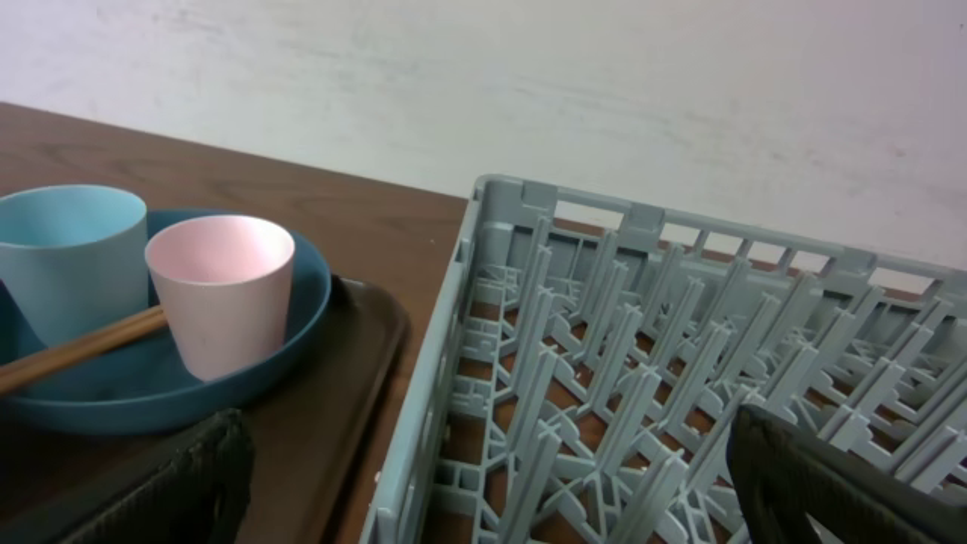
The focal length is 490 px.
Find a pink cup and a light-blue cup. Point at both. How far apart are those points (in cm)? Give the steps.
Pink cup: pixel (219, 256), depth: about 30.2 cm
Light-blue cup: pixel (71, 225), depth: about 29.5 cm
Offset across the image: about 8.9 cm
Depth offset = 30.2 - 29.5 = 0.7 cm
Total distance = sqrt(offset across the image^2 + depth offset^2) = sqrt(8.9^2 + 0.7^2) = 8.9 cm
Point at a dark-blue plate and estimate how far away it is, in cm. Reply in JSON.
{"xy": [129, 407], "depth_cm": 22.3}
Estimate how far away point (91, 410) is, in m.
0.219
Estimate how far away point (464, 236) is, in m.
0.300
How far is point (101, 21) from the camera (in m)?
0.551
